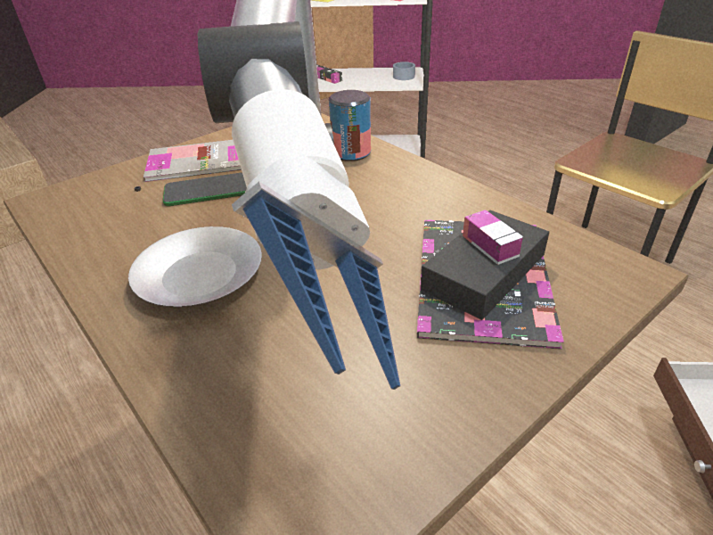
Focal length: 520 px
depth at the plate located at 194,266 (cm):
72
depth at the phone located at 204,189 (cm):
88
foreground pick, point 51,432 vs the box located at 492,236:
box located at 492,236
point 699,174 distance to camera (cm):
185
